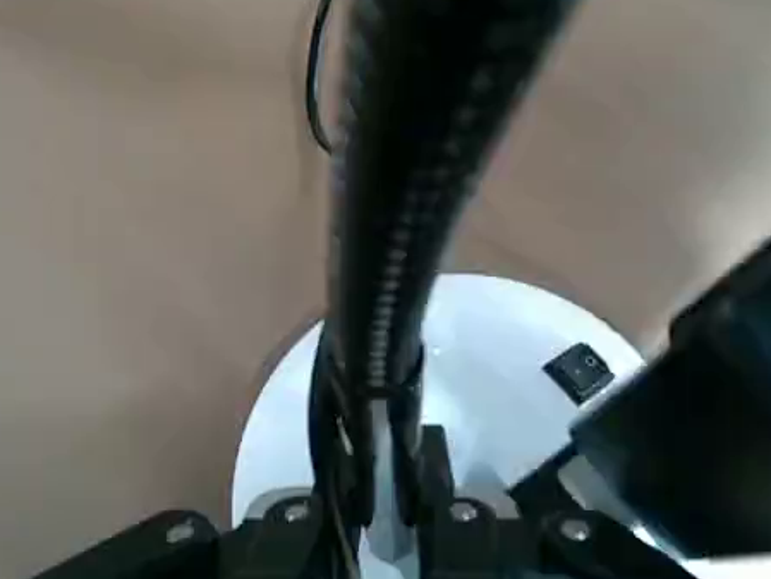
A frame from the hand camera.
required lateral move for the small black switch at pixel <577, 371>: right
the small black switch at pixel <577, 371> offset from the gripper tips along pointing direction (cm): 6.9
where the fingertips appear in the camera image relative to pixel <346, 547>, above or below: above
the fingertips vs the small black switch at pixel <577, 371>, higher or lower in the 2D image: lower
